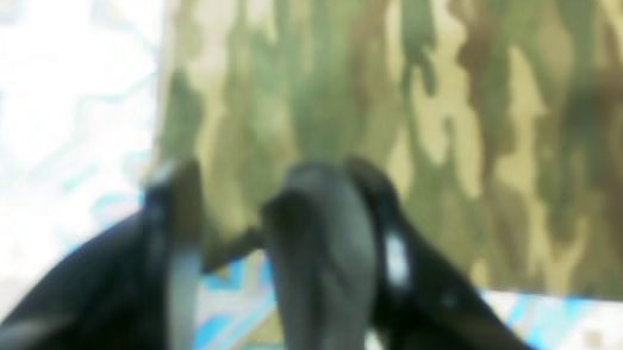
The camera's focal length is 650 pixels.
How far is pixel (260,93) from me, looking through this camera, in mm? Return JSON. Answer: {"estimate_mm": 261}
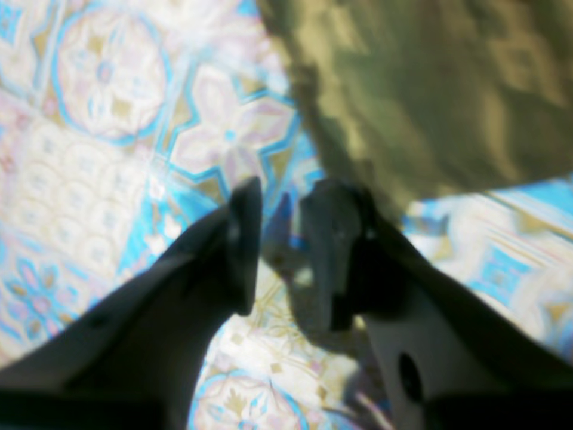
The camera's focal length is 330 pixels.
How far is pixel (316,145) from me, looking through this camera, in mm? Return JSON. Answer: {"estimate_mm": 185}
